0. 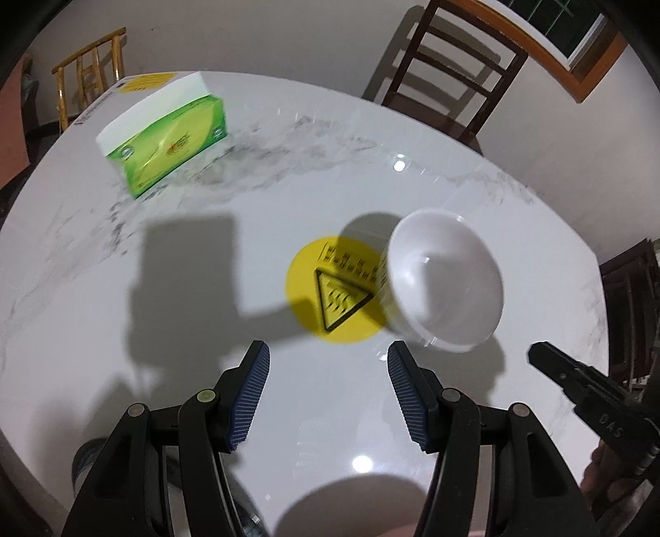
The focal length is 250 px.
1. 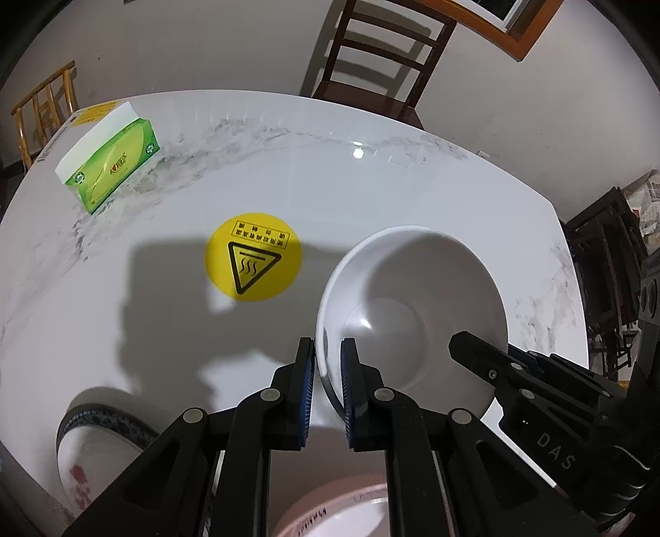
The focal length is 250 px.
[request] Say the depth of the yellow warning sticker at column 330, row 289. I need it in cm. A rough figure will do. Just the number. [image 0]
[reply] 22
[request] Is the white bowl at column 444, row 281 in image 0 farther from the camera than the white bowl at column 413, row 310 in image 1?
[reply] yes
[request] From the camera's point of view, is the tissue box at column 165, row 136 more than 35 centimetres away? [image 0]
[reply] no
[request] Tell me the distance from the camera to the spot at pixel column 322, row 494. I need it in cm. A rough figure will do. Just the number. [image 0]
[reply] 15
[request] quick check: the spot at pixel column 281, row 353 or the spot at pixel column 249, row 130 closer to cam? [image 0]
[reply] spot at pixel column 281, row 353
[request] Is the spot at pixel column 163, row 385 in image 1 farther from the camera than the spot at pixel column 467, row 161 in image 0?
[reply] no
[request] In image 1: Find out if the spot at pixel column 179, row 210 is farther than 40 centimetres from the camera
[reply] no
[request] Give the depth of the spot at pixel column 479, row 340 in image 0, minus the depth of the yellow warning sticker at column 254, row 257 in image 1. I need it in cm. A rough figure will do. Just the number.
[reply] -8
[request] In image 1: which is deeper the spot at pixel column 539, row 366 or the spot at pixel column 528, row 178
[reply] spot at pixel column 528, row 178
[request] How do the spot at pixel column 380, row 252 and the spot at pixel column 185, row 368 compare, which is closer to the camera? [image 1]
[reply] spot at pixel column 380, row 252
